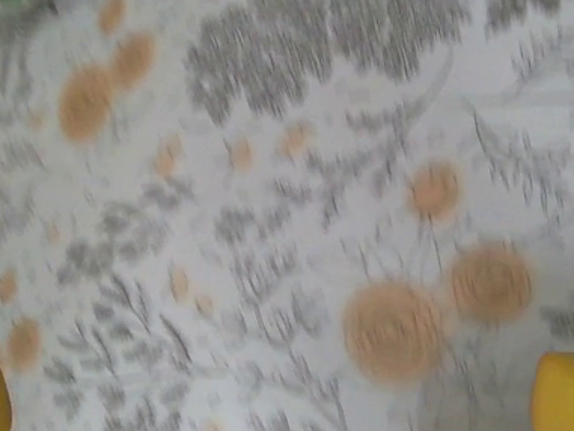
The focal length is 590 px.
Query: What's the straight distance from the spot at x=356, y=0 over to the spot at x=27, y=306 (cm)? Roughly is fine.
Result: 25 centimetres
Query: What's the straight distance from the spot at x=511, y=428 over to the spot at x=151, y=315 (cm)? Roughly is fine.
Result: 17 centimetres
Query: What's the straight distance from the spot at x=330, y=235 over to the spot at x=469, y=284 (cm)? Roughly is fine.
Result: 6 centimetres
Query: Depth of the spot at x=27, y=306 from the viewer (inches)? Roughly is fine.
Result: 13 inches
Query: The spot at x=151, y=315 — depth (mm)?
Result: 291 millimetres
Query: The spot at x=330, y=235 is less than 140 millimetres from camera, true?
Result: no
